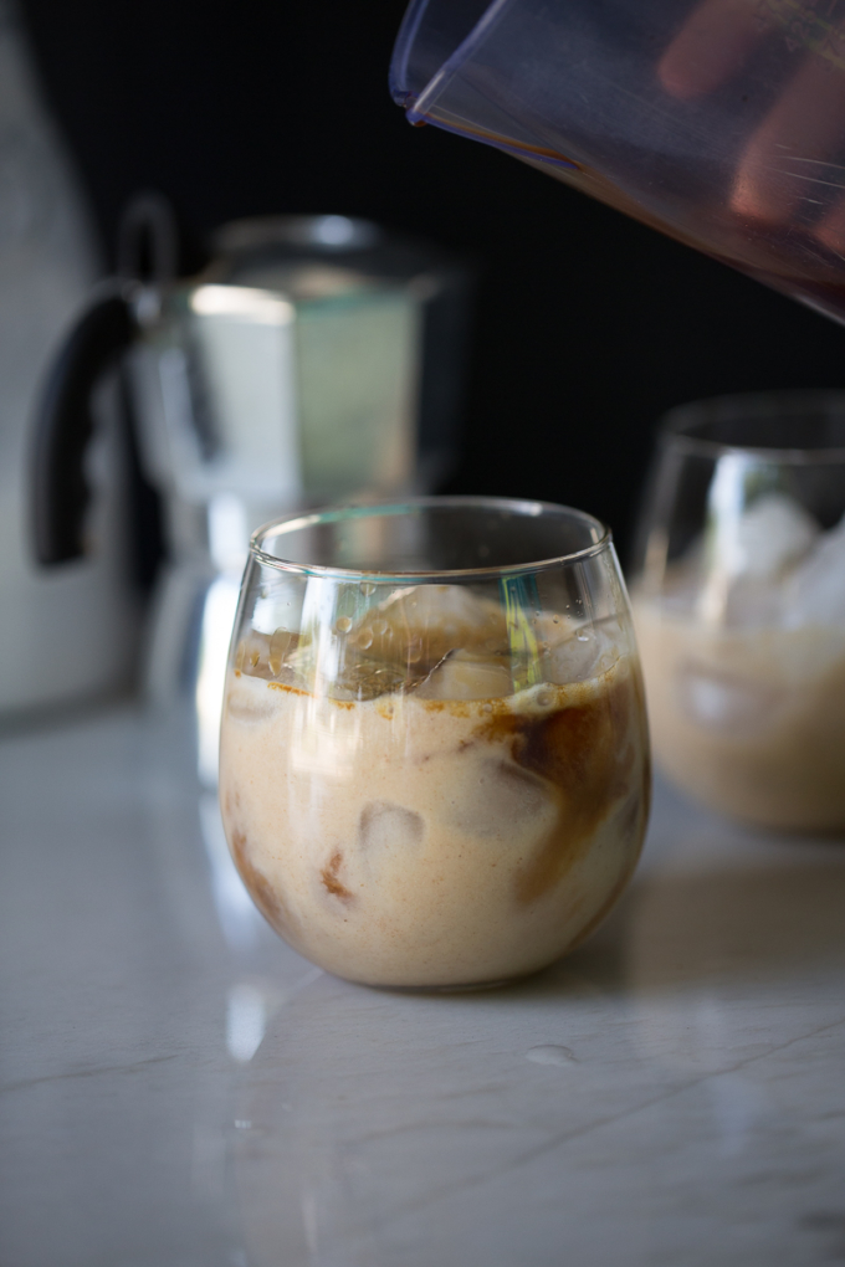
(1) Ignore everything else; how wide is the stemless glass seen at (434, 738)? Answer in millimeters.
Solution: 89 millimeters wide.
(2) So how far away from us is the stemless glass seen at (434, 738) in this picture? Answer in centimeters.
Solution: About 42.3 centimeters from the camera.
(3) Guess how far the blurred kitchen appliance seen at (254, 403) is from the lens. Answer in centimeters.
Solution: Maybe 57.4 centimeters.
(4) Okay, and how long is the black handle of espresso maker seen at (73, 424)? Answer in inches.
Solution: My estimate is 3.1 inches.
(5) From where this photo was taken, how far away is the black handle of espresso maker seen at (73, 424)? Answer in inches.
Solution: Roughly 22.1 inches.
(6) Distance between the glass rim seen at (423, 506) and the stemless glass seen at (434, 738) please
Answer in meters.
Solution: ~0.079 meters
